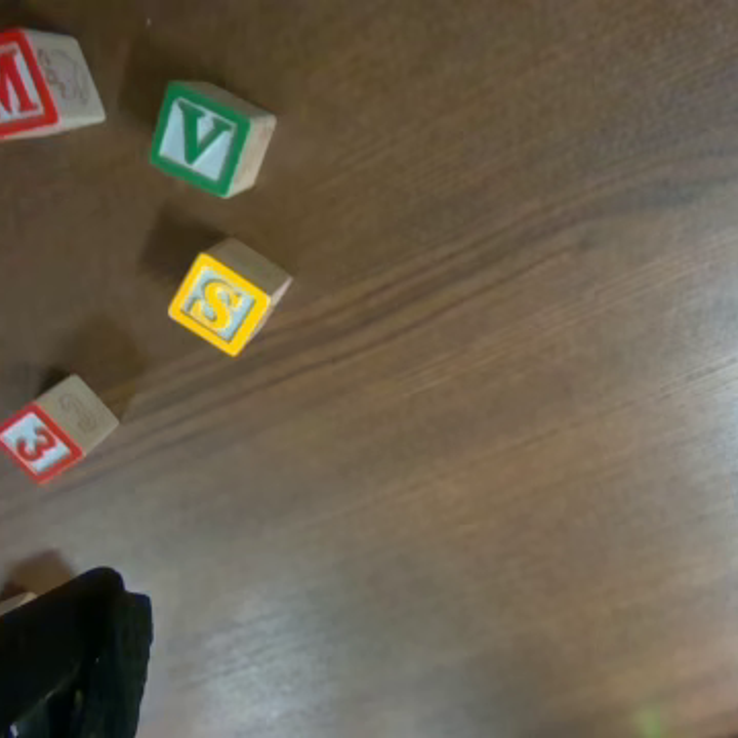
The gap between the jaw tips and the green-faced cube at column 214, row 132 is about 7.7 inches.
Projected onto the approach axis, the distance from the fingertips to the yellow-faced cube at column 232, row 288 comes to 6.6 inches.
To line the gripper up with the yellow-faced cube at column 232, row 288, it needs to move 3.4 inches left.
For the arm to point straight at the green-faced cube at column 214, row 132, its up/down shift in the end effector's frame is 2.0 inches up.
